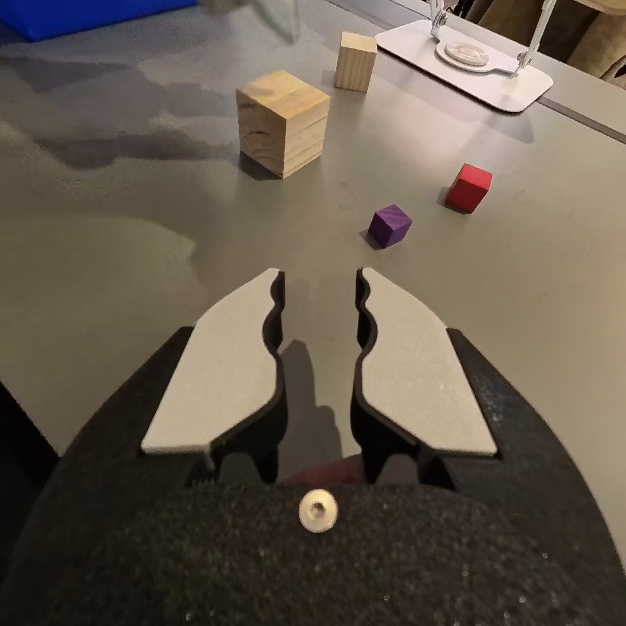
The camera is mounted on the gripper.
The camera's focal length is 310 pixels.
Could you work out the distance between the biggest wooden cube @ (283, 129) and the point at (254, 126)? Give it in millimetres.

31 millimetres

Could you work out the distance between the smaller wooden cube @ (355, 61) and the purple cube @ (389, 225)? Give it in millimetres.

227 millimetres

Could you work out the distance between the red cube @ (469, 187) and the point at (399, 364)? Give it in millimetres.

226 millimetres

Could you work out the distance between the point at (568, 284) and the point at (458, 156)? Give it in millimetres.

158 millimetres

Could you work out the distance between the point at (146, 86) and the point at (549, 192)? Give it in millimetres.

403 millimetres

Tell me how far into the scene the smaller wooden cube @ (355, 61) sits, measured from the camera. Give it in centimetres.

31.3 centimetres

